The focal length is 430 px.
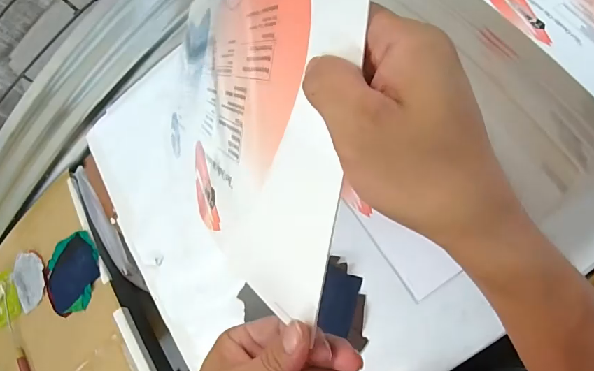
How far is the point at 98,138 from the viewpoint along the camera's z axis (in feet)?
2.896

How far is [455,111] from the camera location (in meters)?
0.151

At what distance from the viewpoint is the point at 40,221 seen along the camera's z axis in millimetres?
927

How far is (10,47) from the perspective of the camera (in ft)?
2.556

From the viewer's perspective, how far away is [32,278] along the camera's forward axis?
87.6 cm

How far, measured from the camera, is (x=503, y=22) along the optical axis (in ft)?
1.536

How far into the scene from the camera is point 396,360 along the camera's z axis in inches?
21.85

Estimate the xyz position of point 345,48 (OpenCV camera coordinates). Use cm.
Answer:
(2.1, -6.3, 18.8)

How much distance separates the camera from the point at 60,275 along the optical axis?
2.783 feet

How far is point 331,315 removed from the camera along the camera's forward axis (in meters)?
0.592
